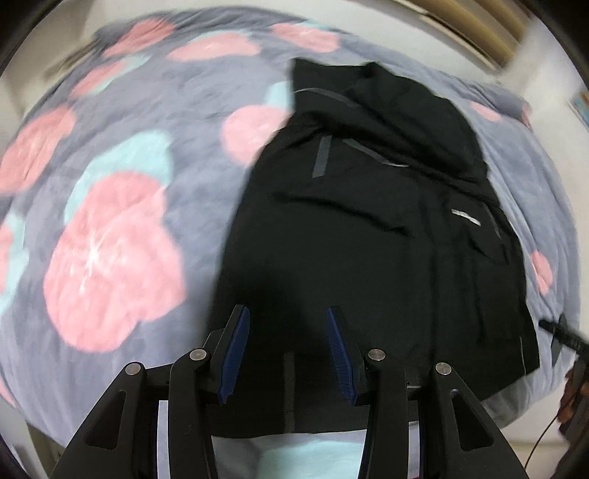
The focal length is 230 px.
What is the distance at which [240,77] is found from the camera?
0.34 meters

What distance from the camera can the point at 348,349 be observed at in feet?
0.26

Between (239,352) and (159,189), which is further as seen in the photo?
(159,189)

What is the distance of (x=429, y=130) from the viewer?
0.28 metres

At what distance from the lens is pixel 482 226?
29.7 cm

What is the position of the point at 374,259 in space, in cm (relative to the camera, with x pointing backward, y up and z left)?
(-22.9, -0.8, -8.9)

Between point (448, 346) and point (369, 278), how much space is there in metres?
0.14

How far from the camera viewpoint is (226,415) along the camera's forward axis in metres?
0.14

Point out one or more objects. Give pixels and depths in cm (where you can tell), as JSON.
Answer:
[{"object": "black jacket", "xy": [349, 228], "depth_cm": 23.7}, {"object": "black cable", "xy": [541, 436]}, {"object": "grey-blue fleece blanket", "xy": [147, 155], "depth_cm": 24.6}]

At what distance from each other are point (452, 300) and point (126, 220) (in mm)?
403

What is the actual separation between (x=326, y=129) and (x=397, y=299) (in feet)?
0.82

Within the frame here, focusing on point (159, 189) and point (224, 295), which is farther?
point (159, 189)

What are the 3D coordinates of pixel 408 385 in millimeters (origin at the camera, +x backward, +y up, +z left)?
(-62, -47, -41)

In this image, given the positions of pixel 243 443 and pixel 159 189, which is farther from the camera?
pixel 159 189

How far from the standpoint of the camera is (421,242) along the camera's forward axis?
0.25 metres

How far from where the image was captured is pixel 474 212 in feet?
1.00

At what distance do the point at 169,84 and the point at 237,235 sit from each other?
37.8cm

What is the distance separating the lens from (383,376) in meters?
0.06
